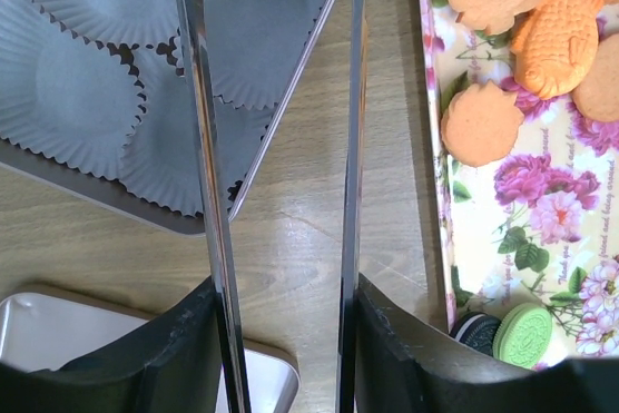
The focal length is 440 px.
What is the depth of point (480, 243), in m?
0.255
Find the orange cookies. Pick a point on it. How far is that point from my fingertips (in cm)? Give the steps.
Where the fingertips would meet: pixel (285, 282), depth ~ 14.9 cm
Orange cookies: pixel (482, 125), depth ~ 21.5 cm
Ahead = object depth - fingertip depth = 21.5 - 14.9 = 6.6 cm
Right of the fingertips ~ 9.7 cm
Down from the fingertips ~ -7.0 cm
Total distance = sqrt(ahead**2 + right**2 + down**2) = sqrt(6.6**2 + 9.7**2 + (-7.0)**2) = 13.7 cm
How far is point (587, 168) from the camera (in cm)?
24.1
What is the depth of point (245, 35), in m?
0.206
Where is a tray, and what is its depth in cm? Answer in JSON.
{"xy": [554, 183], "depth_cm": 24.4}
